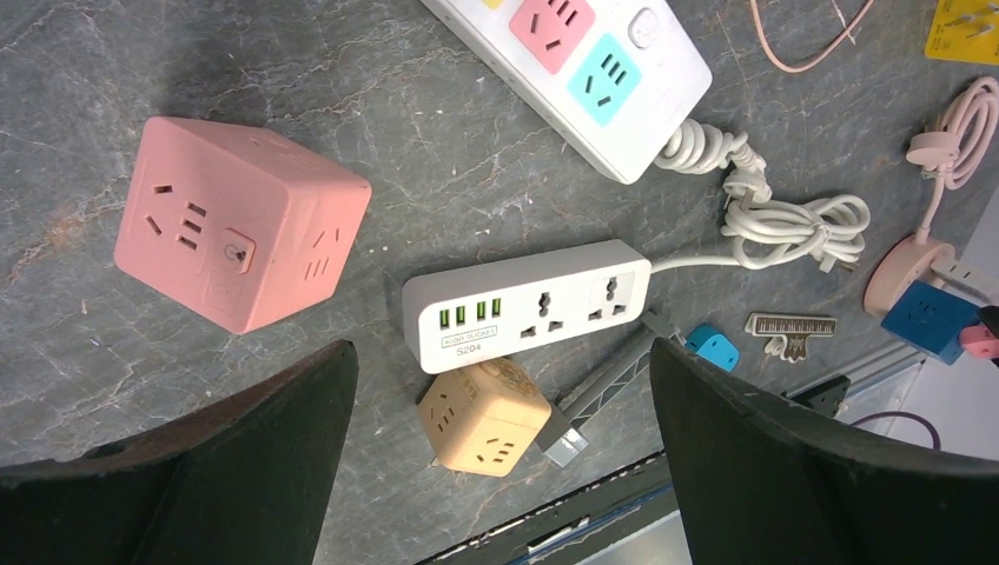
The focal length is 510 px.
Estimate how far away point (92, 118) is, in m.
0.20
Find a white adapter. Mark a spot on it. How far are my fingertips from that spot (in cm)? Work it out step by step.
Where the fingertips would meet: pixel (501, 348), depth ≈ 14.9 cm
White adapter: pixel (487, 311), depth ≈ 28.9 cm
Forward = object depth − fingertip depth = 28.9 − 14.9 = 14.0 cm
Right of the fingertips ≈ -1.0 cm
Down from the fingertips ≈ -0.3 cm
Distance = √(forward² + right² + down²) = √(14.0² + (-1.0)² + (-0.3)²) = 14.0 cm
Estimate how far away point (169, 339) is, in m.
0.25
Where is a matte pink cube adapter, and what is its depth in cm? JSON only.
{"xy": [244, 206], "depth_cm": 16.7}
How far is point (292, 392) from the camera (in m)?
0.10
